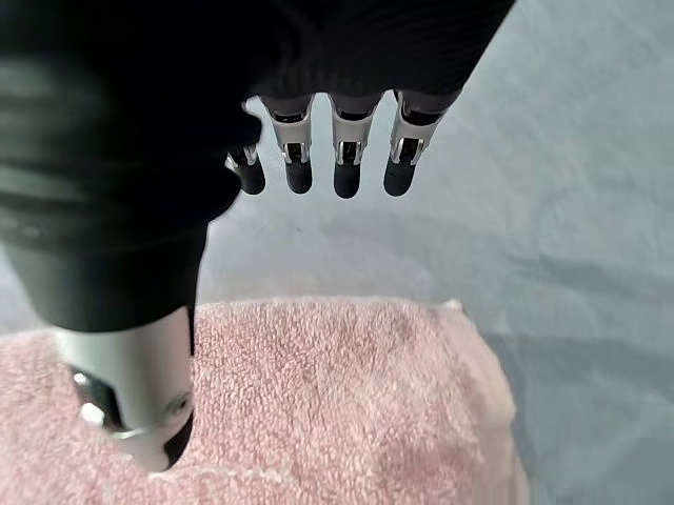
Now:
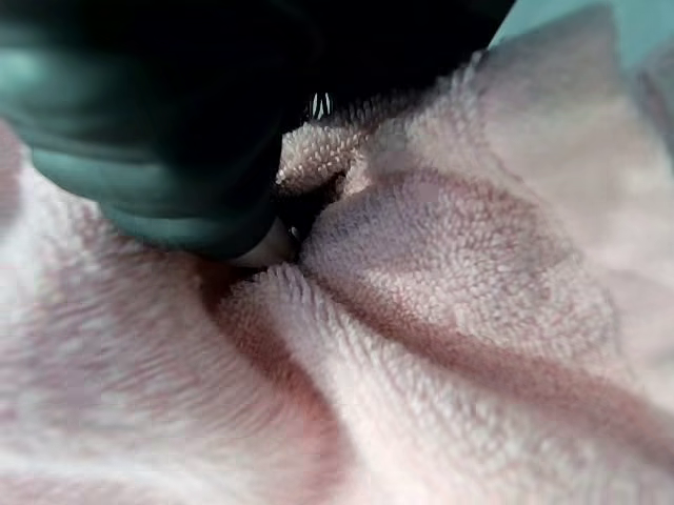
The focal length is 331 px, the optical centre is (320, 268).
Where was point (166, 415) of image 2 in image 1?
out of view
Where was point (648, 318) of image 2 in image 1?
out of view
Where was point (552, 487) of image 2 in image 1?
out of view
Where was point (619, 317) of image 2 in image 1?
out of view
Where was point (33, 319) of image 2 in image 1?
out of view
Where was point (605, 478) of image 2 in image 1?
out of view
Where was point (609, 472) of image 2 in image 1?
out of view
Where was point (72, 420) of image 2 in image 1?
out of view
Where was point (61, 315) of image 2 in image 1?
out of view
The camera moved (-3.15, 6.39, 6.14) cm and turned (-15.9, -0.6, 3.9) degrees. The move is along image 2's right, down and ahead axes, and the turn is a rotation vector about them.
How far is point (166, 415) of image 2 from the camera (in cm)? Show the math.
Match in image 1: out of view, so can't triangulate
Depth by eye ≈ 8.8 cm
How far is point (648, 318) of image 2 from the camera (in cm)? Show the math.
Match in image 1: out of view, so can't triangulate
Depth by eye ≈ 9.0 cm
